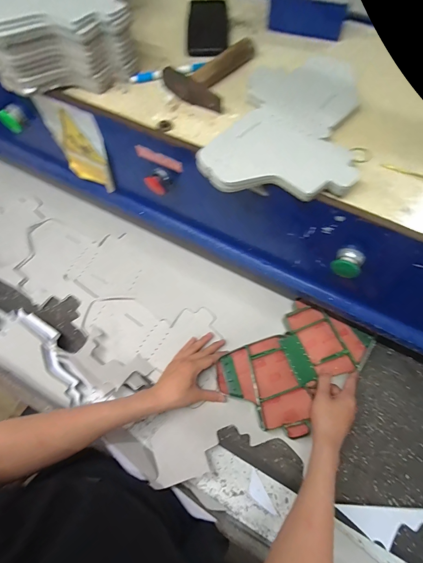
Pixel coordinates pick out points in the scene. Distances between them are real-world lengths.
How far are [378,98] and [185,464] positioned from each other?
2.214 feet

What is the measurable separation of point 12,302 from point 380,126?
0.770 m

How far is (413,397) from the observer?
0.529 metres

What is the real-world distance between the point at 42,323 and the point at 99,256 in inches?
7.61

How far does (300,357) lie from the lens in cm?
54.8

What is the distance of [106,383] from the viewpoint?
1.735ft

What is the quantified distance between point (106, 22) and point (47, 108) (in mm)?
164

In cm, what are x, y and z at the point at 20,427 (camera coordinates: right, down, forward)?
(-25.2, 19.5, 38.0)

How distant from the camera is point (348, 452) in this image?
0.495 m

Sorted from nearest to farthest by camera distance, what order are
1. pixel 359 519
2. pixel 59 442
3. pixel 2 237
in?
1. pixel 59 442
2. pixel 359 519
3. pixel 2 237

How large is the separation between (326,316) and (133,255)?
450 millimetres

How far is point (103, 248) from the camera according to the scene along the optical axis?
70.4cm

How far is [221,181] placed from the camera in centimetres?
36.1

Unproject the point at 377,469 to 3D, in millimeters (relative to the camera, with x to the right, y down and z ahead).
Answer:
(297, 336, 478)

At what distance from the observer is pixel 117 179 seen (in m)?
0.581

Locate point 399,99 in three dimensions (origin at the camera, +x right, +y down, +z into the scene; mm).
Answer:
(290, -277, 449)

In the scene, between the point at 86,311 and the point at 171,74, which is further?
the point at 86,311

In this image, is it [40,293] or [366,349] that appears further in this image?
[40,293]

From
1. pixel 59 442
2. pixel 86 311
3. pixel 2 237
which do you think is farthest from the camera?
pixel 2 237

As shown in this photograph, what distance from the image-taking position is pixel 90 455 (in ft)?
1.604

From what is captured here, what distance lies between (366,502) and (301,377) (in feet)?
0.752

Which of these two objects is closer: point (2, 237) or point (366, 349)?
point (366, 349)

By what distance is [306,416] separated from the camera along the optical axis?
49.5cm
